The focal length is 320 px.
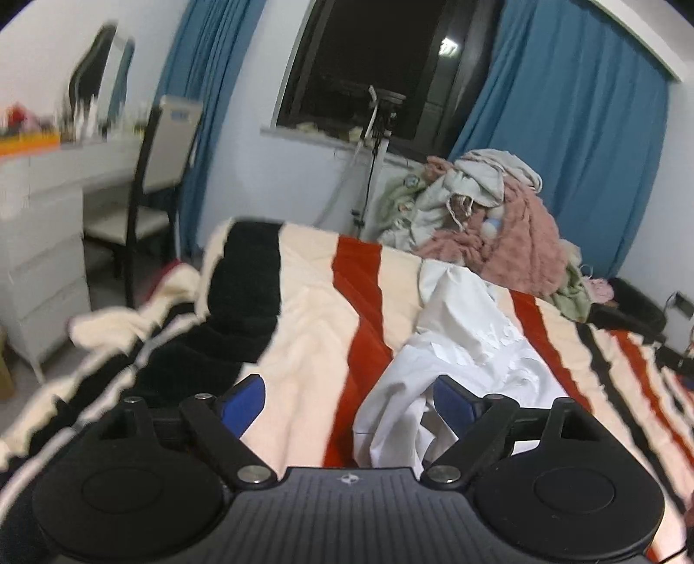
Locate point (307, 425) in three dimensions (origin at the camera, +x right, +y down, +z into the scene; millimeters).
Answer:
(-35, 99, 246)

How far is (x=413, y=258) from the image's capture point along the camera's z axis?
2.134 feet

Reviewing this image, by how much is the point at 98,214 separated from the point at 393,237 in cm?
136.0

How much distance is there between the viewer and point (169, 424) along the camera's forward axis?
0.264ft

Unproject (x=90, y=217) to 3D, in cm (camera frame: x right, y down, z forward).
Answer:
(-116.1, -38.2, 105.4)

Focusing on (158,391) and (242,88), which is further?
(242,88)

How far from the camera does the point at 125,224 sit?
1.092 metres

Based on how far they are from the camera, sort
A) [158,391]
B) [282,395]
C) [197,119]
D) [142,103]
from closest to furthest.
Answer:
[158,391] → [282,395] → [197,119] → [142,103]

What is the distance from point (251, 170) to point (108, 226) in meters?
0.878

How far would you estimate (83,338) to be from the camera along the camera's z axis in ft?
0.861

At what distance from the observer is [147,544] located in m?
0.035

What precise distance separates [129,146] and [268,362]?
3.992 feet

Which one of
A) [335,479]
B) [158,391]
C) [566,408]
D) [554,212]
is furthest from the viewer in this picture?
[554,212]

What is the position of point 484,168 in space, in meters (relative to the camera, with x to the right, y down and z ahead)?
(0.569, -0.571, 1.201)

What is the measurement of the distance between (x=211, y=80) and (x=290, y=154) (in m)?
0.649

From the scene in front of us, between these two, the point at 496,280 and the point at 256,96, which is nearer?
the point at 496,280

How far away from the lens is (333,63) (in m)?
1.469

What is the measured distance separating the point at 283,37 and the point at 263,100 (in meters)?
0.409

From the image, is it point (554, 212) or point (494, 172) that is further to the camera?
point (554, 212)

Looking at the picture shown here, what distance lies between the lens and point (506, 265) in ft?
3.618

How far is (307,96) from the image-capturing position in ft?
5.149

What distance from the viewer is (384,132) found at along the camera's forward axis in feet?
4.115

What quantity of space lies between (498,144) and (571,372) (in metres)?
1.405
